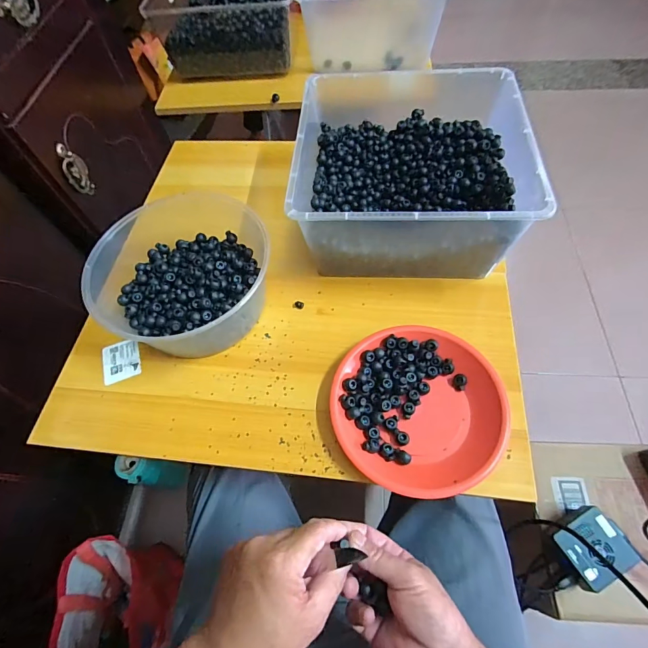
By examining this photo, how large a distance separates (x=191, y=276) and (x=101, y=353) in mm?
168

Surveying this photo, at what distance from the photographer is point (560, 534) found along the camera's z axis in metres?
0.492

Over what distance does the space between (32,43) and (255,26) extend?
39.1 cm

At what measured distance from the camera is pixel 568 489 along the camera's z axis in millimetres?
556

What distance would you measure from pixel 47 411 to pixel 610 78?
6.459 feet

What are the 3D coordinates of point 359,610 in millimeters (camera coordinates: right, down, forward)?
(31, 248, 326)

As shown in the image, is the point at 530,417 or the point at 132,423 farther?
the point at 530,417

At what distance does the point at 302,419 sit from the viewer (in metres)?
0.458

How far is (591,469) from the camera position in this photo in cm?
57.7

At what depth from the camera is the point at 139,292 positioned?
51.4 centimetres

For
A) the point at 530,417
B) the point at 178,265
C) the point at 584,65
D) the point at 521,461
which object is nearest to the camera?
the point at 521,461

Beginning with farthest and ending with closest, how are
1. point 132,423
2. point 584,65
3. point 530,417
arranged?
1. point 584,65
2. point 530,417
3. point 132,423

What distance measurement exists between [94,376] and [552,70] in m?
1.848

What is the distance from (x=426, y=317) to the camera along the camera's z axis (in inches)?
20.26

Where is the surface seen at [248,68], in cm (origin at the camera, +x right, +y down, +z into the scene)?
(-15.8, -53.3, 78.8)

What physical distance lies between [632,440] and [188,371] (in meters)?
0.980

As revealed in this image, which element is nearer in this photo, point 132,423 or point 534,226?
point 132,423

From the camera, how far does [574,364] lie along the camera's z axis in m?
1.038

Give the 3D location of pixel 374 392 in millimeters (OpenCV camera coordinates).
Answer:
(60, 83, 452)

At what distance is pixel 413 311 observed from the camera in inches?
20.57

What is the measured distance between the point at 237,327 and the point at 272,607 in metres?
0.316

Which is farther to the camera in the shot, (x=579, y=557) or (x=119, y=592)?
(x=119, y=592)

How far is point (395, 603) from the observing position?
1.033 feet
